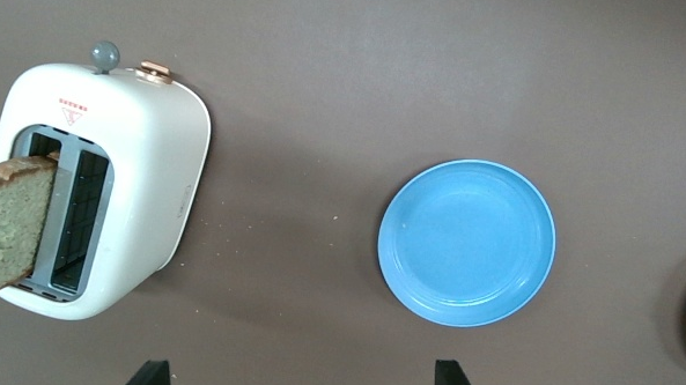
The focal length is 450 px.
Q: Between the white toaster and the image centre, which has the smaller pixel x-coordinate, the centre or the object?
Options: the object | the centre
A: the object
Q: Which direction in the picture, left or right, would the white toaster travel if it were pushed directly away from the gripper?
Options: right | left
A: left
Q: Someone sees this photo reflected in a mirror. Which half, right or left, should they look at to find the blue plate located at x=467, y=243?
Options: right | left
A: left
Q: Splitting the image down the middle and listing items per half, on which half's list, left or right, does the blue plate located at x=467, y=243 appear?
Options: right | left
A: right
